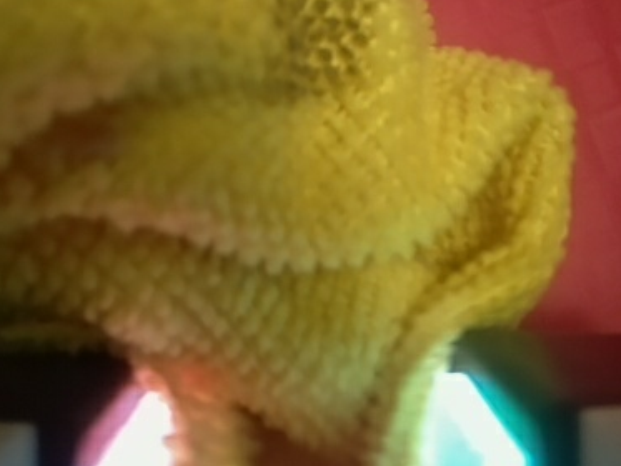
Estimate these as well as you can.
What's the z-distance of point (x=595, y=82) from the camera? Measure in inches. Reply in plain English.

It's roughly 3.9 inches from the lens.

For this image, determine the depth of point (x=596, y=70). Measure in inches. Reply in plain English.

Looks like 3.9 inches.

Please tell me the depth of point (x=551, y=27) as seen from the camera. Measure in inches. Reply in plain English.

Roughly 3.9 inches.

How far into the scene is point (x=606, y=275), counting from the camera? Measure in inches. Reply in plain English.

The camera is 4.0 inches from point (x=606, y=275).

